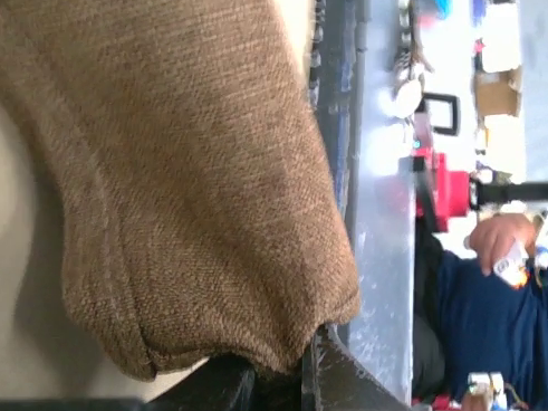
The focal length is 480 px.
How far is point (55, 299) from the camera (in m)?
0.120
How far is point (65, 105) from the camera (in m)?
0.094
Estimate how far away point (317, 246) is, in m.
0.103
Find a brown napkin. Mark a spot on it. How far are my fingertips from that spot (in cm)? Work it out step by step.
Where the fingertips would meet: at (292, 317), depth ≈ 14.8 cm
Brown napkin: at (127, 55), depth ≈ 8.8 cm
Forward = object depth − fingertip depth = 8.8 − 14.8 = -6.0 cm
Right of the fingertips ≈ -2.7 cm
Down from the fingertips ≈ -5.8 cm
Distance = √(forward² + right² + down²) = √((-6.0)² + (-2.7)² + (-5.8)²) = 8.8 cm
